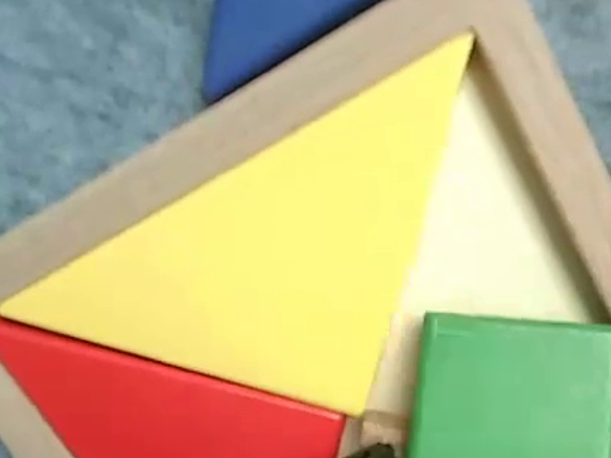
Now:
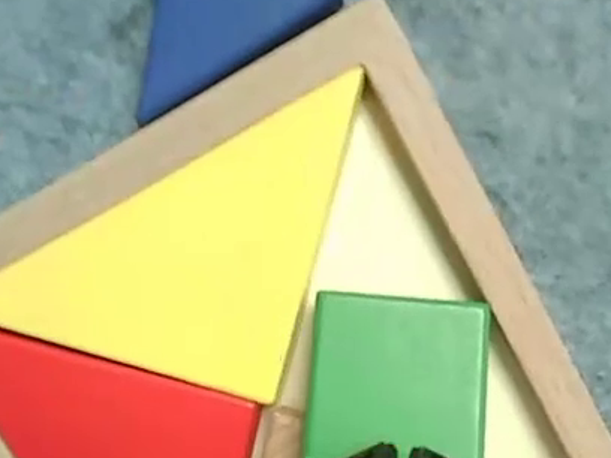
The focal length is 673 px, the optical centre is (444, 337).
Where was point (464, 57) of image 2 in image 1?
[588, 12]
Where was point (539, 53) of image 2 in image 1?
out of view
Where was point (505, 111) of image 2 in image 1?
out of view
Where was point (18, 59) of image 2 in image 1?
[59, 18]
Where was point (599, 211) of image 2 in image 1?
out of view
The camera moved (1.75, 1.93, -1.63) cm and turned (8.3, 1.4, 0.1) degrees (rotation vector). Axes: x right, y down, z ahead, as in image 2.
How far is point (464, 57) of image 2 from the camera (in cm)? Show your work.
Match in image 1: (588, 12)
Lens distortion: small
Without the rotation = (588, 12) rotated by (-8.3, -1.4, -0.1) degrees = (563, 126)
Shift in x = 563 - 464 = 99 px
Pixels from centre = 563 - 444 = 119 px
Depth = (focal length * move right - pixels from centre * move ahead) / shift = (673 * 1.75 - 119 * (-1.63)) / 99 = (1177.75 - (-193.97)) / 99 = 1371.72 / 99 = 13.9 cm
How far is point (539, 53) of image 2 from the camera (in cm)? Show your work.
Match in image 1: out of view, so can't triangulate
Depth ~ 14.1 cm
